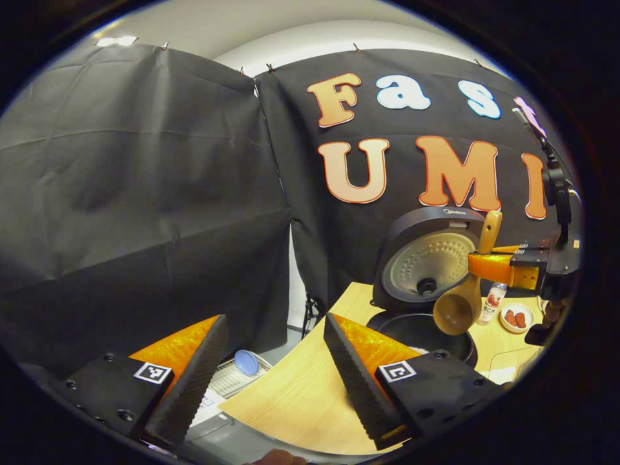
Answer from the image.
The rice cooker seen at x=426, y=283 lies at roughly 35 centimeters from the camera.
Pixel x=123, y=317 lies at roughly 34 centimeters from the camera.
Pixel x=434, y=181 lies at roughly 70 centimeters from the camera.
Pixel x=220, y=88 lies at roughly 73 centimeters from the camera.
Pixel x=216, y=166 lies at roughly 70 centimeters from the camera.
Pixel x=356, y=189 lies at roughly 92 centimeters from the camera.
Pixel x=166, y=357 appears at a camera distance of 7 centimeters.
